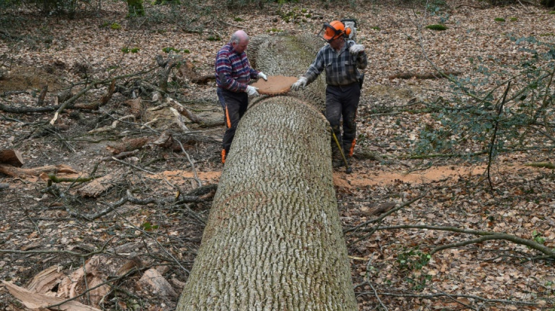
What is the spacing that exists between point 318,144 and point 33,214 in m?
3.08

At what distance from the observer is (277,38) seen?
7.86 m

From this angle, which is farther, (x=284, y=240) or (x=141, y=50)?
(x=141, y=50)

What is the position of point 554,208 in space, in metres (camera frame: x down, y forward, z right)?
(0.52, 4.27, 2.72)

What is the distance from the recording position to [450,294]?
3338 millimetres

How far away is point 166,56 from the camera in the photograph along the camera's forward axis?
423 inches

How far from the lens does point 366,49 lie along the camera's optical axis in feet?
36.3

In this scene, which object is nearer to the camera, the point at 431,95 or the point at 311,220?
the point at 311,220

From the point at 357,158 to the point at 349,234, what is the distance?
216cm

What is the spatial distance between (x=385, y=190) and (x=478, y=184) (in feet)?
3.47

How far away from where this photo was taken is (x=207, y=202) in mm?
4832

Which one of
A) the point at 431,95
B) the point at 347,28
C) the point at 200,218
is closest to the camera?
the point at 200,218

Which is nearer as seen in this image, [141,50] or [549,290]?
[549,290]

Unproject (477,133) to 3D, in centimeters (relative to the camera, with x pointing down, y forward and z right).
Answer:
(-24, 474, 218)

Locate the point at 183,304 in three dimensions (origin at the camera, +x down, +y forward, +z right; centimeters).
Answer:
(89, 261, -56)

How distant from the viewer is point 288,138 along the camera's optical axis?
14.7 feet

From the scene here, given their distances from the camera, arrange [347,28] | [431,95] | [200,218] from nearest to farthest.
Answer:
[200,218] < [347,28] < [431,95]

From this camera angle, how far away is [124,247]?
3900mm

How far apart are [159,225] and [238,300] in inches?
87.8

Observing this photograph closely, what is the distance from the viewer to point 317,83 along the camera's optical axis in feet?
21.2

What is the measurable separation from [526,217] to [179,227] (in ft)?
11.3

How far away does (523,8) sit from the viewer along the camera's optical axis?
14.0 metres

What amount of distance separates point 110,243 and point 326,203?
6.71 ft
